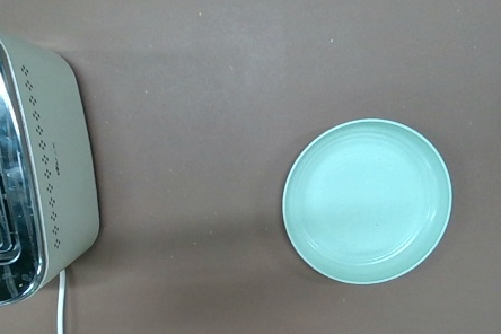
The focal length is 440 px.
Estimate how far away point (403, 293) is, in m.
0.559
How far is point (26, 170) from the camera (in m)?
0.366
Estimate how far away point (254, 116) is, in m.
0.526
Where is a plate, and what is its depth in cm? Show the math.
Pixel: (368, 190)
Edges: (307, 262), (427, 141)
Apparent span = sqrt((427 - 307)**2 + (262 - 141)**2) = 170 px
Real span ~ 19.8 cm
Depth = focal length * real span / apparent span = 440 * 19.8 / 170 = 51.2 cm
